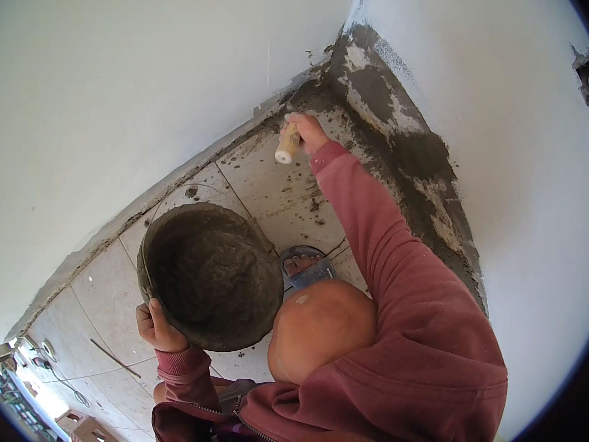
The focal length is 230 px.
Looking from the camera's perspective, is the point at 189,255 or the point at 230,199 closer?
the point at 189,255

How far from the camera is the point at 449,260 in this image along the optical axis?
1.874 feet

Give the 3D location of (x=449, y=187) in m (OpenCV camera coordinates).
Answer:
(0.350, -0.058, 0.418)

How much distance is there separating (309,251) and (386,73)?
17.81 inches

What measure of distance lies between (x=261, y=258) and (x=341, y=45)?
50.9 cm

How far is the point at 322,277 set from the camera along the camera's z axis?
55.6 cm

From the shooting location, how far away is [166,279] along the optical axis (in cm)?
44.9

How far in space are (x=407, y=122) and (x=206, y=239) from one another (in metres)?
0.516

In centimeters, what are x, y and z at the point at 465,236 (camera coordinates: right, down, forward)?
(42.8, 5.9, 44.6)

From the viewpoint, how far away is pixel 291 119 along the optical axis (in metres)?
0.428

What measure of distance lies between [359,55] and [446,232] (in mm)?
501

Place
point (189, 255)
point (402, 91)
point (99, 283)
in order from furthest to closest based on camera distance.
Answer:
point (99, 283) → point (189, 255) → point (402, 91)

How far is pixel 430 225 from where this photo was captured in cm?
58.2

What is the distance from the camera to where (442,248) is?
0.582 meters

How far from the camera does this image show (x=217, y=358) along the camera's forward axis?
1.905 feet

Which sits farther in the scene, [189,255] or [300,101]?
[300,101]

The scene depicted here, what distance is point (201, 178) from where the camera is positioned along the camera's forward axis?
570 mm

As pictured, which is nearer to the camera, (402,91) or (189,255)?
(402,91)

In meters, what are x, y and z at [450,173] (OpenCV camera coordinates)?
(0.335, -0.084, 0.390)

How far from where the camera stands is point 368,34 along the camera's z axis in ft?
1.001

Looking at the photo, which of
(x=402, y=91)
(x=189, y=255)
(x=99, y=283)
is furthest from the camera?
(x=99, y=283)

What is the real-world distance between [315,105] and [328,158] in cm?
29.7

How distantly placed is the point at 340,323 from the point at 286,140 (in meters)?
0.345
